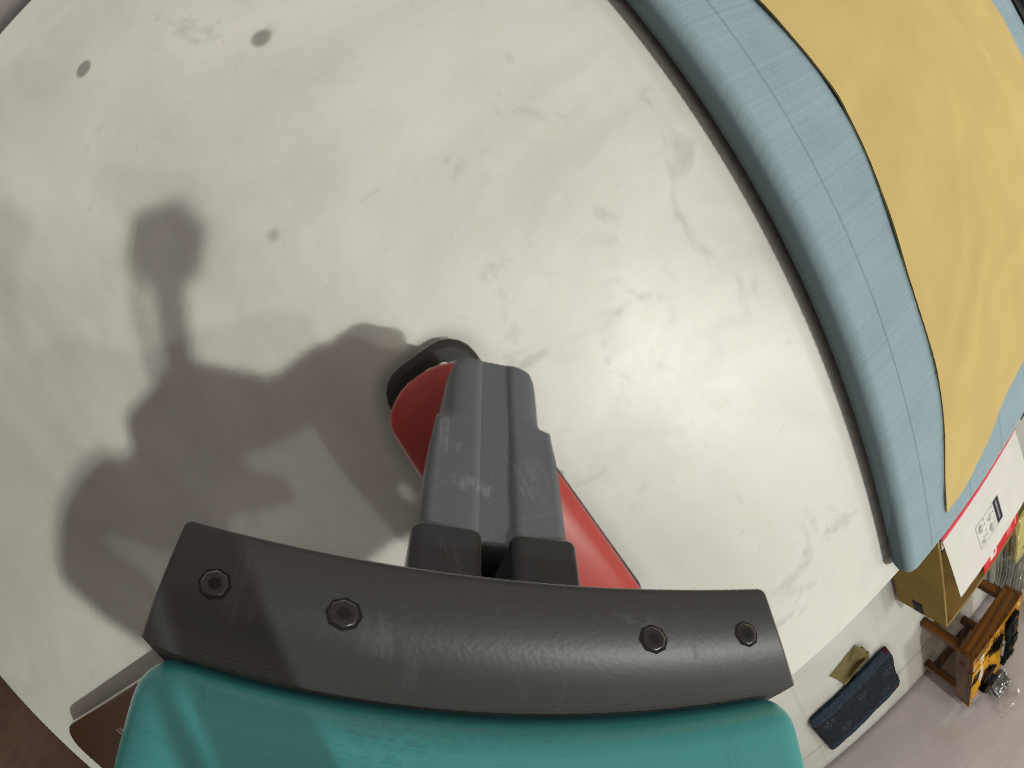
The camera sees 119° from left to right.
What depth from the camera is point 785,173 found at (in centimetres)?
17.1

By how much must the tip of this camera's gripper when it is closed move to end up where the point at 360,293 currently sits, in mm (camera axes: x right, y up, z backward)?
(-47, 43, -44)

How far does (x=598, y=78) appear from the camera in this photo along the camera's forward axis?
175 mm

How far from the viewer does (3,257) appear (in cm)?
14.1

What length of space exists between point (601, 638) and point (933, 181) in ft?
0.96

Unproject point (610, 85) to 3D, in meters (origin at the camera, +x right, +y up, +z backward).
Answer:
(0.041, 0.124, -0.176)

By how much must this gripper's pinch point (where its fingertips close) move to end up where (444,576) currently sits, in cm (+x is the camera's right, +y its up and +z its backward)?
(0.0, -1.7, 6.7)

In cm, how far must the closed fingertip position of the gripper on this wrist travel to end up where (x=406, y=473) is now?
7.0

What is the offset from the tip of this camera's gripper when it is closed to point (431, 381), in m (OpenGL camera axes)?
(-0.014, 0.010, -0.011)

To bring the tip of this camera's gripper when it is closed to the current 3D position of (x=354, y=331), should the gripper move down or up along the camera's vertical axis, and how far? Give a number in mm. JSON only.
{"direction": "up", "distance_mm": 29}

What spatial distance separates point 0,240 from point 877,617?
2.13m

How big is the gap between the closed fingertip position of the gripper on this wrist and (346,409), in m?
0.07

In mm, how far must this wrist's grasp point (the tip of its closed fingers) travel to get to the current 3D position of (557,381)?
67

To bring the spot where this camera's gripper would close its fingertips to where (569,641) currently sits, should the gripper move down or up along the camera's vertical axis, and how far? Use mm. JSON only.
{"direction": "down", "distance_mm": 26}

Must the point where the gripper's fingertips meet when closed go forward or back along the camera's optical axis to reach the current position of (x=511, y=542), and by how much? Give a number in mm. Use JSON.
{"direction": "back", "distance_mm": 52}

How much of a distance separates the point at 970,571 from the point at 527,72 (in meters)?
1.68

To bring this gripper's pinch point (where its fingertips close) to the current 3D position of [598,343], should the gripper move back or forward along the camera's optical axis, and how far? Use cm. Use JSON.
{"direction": "forward", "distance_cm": 6.1}

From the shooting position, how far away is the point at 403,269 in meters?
0.18

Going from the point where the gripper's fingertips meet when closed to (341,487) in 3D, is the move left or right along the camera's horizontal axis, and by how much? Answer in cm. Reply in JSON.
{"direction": "left", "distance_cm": 5.9}

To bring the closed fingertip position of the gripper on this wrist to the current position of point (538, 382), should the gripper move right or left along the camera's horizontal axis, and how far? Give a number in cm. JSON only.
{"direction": "right", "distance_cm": 1.9}
